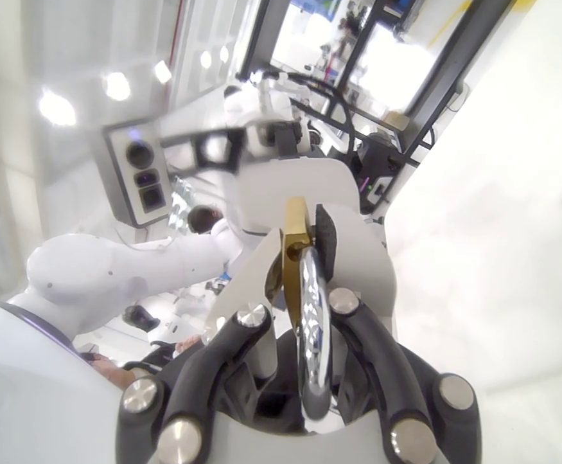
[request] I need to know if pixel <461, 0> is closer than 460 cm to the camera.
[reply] yep
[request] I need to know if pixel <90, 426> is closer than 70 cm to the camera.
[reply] yep
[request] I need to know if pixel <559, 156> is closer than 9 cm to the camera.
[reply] nope
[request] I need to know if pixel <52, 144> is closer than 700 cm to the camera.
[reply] yep
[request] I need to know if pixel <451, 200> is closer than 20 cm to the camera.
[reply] nope
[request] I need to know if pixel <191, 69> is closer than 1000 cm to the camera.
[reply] yep
